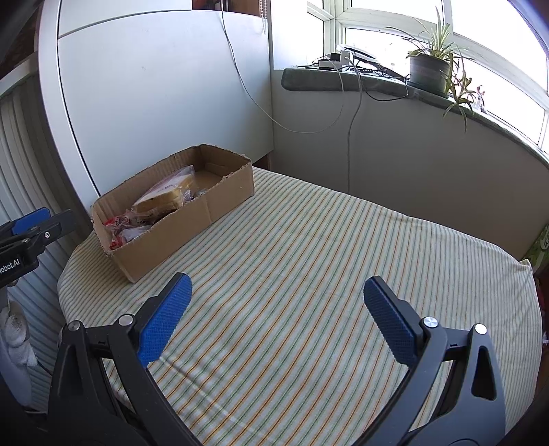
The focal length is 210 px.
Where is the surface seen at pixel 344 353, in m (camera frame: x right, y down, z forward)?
(0.067, 0.133, 0.168)

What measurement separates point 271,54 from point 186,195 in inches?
23.29

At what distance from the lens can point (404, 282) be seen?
22.0 cm

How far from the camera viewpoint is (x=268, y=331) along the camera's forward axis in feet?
0.62

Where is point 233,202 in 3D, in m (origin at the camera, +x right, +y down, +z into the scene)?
(-0.068, -0.023, 0.327)

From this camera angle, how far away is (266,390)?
0.14m

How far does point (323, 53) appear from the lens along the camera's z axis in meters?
0.98

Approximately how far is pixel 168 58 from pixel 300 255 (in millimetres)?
464

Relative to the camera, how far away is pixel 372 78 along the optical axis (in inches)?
17.97

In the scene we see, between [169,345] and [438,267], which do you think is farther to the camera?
[438,267]

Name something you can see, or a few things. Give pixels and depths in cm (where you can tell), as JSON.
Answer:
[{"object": "potted plant", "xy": [429, 65]}, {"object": "windowsill", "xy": [320, 80], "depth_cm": 53.8}, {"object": "striped cloth", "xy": [308, 257], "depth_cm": 26.1}]

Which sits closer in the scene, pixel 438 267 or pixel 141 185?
pixel 438 267

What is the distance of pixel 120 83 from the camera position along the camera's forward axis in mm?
250

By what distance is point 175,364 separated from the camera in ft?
0.51

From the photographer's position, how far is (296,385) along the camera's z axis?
146mm

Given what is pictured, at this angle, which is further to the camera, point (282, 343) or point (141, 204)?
point (141, 204)

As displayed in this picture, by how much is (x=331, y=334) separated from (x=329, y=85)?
63.1 centimetres

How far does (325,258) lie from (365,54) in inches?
43.08
